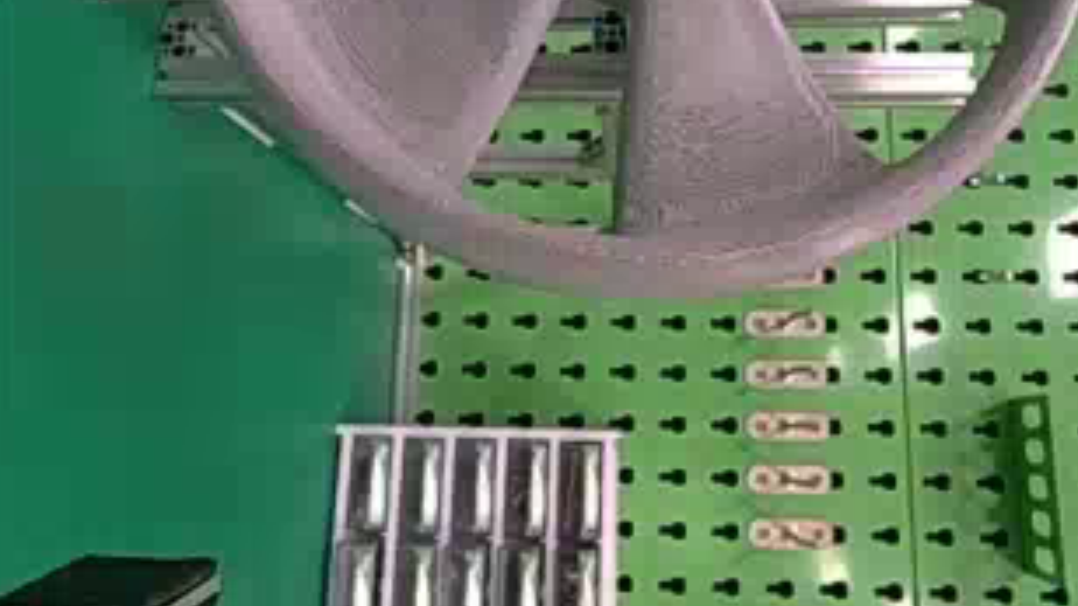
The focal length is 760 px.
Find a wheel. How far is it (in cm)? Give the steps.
Location: (390, 43)
Opposite edges: (253, 73), (1044, 73)
Span in the image = 1044 - 253 = 791 px
Real span ~ 22.7 cm
Depth = focal length * real span / span in the image = 760 * 22.7 / 791 = 21.8 cm
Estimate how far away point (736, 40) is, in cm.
23.2
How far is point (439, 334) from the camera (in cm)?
77.1
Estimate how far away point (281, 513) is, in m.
0.522
